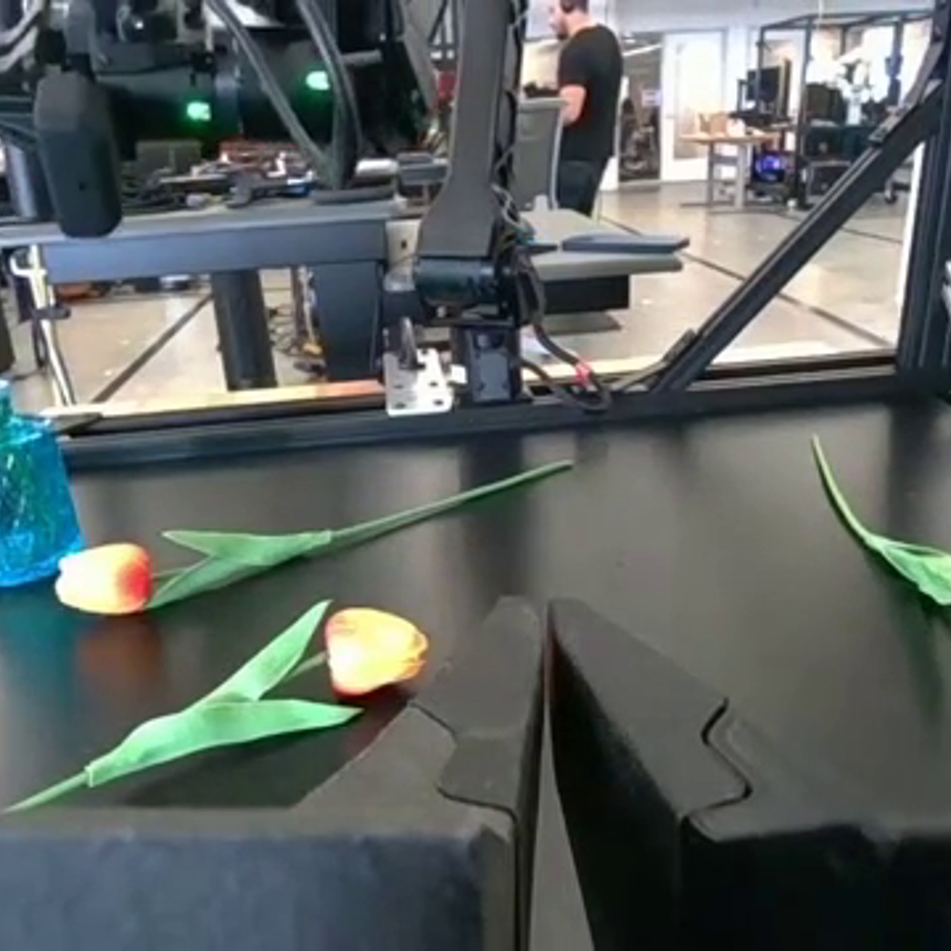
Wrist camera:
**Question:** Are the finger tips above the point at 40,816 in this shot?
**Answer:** Yes

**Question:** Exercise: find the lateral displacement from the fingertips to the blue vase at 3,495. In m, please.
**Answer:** 0.260 m left

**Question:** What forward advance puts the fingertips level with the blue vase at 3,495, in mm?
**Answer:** Around 330 mm

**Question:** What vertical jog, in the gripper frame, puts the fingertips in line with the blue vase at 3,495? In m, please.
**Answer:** 0.107 m down

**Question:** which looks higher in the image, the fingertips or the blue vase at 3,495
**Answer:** The blue vase at 3,495

